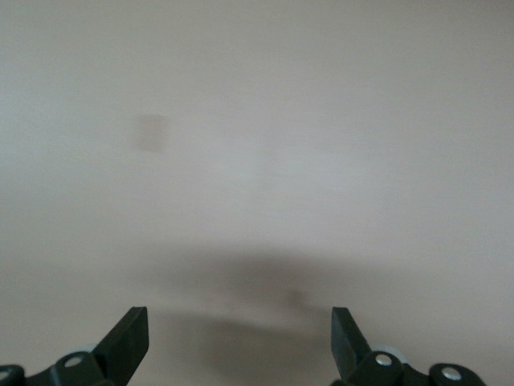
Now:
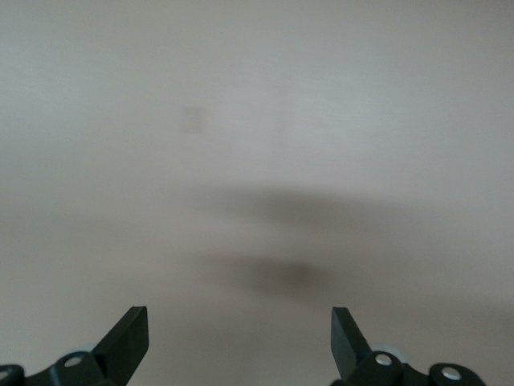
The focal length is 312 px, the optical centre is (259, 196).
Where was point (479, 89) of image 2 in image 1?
out of view
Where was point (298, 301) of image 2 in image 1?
out of view
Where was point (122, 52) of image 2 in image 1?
[66, 42]
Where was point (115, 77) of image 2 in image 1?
[51, 72]
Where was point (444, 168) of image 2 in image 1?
[501, 219]
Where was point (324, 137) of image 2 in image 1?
[336, 168]
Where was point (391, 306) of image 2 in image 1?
out of view
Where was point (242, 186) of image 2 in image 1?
[216, 233]
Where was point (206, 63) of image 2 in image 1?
[178, 62]
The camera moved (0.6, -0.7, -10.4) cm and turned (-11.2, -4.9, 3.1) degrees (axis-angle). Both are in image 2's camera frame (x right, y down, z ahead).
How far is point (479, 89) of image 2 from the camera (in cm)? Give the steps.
Same point in image 1: out of view, so can't triangulate
Depth by eye ≈ 29.0 cm
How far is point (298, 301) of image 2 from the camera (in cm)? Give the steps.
Same point in image 1: out of view, so can't triangulate
Depth by eye ≈ 35.1 cm
